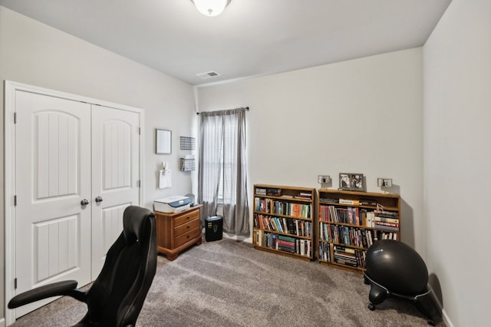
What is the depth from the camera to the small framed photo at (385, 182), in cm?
266.2
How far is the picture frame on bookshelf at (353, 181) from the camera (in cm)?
289.1
